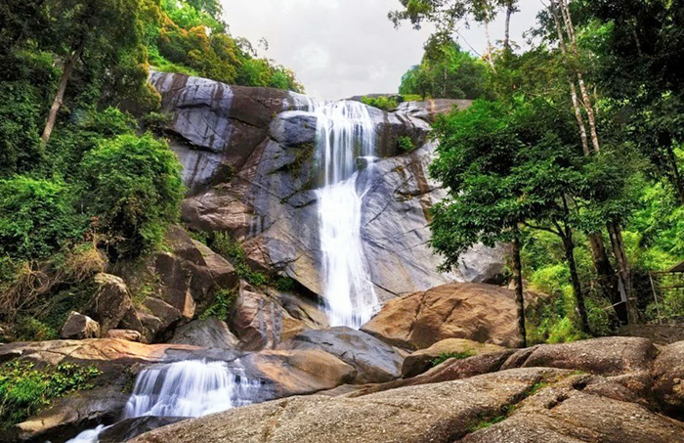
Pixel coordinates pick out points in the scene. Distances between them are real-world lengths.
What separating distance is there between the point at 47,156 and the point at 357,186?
15.4 m

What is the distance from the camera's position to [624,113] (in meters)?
11.4

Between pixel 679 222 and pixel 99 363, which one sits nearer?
pixel 99 363

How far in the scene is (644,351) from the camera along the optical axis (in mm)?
5293

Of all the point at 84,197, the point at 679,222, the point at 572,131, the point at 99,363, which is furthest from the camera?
the point at 679,222

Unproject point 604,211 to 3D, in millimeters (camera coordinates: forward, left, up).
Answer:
(8758, -5697, 212)

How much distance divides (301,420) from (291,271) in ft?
51.2

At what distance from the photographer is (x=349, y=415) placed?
179 inches

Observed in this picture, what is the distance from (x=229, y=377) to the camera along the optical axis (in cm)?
1034

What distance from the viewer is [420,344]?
47.0 feet

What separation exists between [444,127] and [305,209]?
12.6 meters

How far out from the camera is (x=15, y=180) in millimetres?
12828

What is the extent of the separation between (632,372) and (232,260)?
57.9 ft

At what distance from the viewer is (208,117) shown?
82.7 feet

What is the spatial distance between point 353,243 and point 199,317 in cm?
945

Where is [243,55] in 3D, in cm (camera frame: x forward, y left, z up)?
(3612, 880, 1488)

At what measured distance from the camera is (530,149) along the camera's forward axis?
1019 cm

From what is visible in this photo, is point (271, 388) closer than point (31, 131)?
Yes

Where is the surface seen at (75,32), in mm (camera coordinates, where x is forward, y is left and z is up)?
(15625, 10315, 7306)

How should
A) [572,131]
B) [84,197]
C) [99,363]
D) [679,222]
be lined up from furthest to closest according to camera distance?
[679,222] → [84,197] → [572,131] → [99,363]

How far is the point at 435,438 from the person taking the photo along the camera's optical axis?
12.9 ft

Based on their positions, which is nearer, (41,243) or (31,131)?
(41,243)

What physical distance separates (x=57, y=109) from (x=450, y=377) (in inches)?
682
